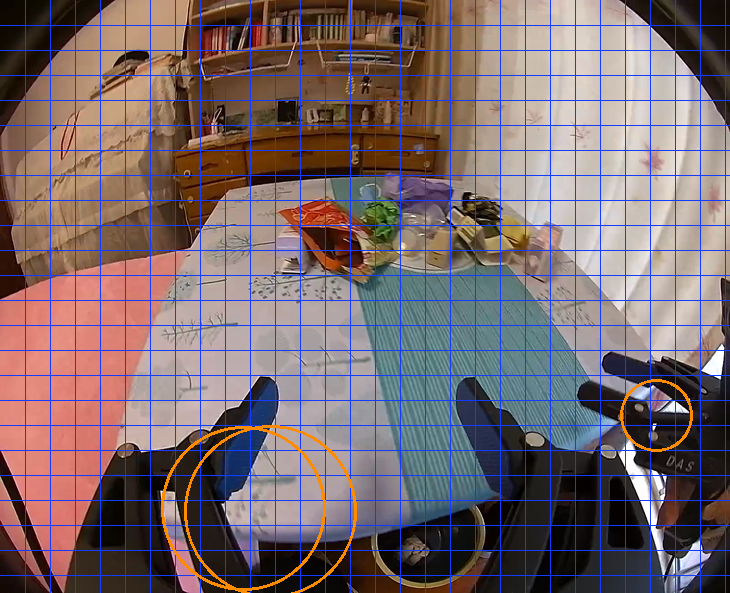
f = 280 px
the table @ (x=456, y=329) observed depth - 27.7 cm
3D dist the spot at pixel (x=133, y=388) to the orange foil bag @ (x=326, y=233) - 28.6 cm
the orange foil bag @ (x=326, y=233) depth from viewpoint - 34.0 cm
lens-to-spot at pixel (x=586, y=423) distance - 18.8 cm
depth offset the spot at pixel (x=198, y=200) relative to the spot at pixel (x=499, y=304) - 72.7 cm
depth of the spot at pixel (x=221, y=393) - 20.9 cm
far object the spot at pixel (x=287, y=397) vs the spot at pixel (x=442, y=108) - The spot at pixel (x=442, y=108)
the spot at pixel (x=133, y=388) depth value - 19.7 cm
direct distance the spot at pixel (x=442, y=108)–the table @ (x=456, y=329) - 116.6 cm
